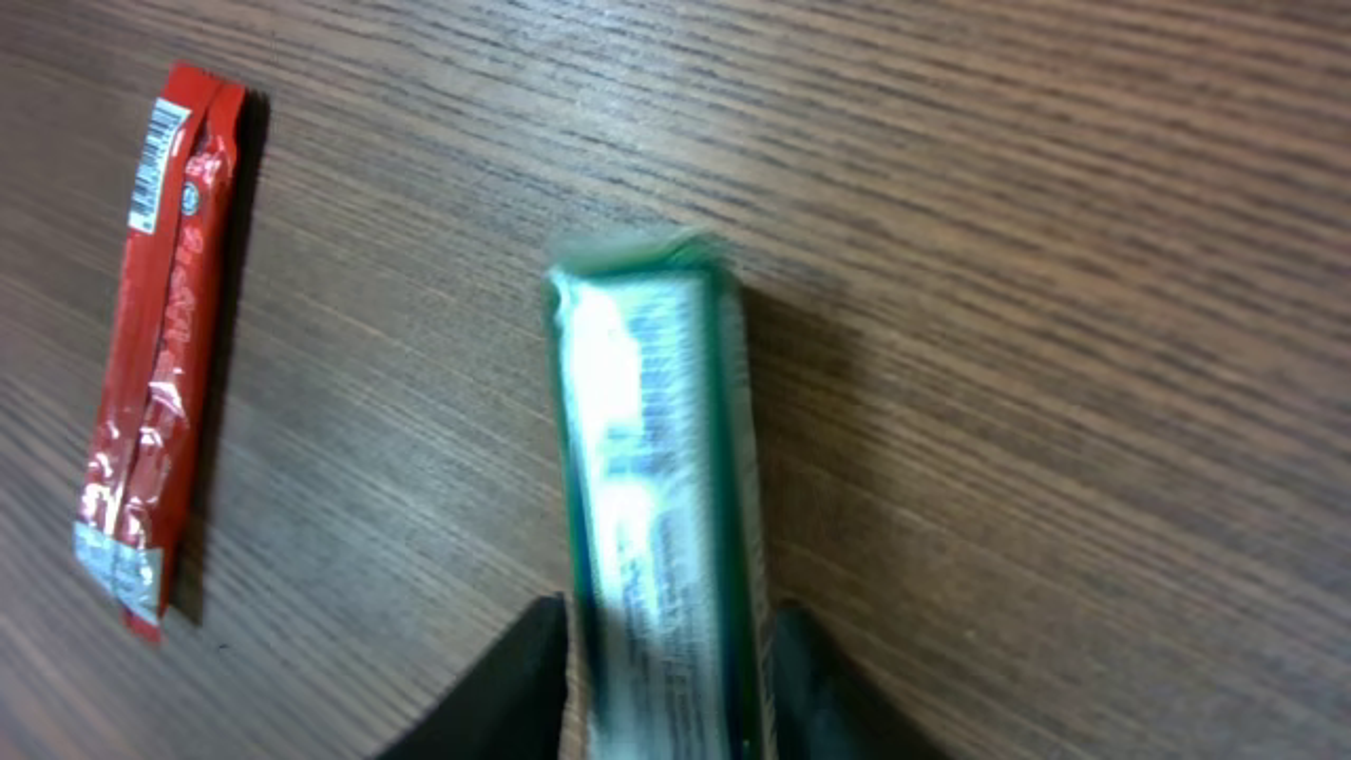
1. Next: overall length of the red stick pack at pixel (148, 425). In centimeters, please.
about 14.3 cm
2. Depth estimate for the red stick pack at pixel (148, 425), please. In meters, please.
about 0.178 m
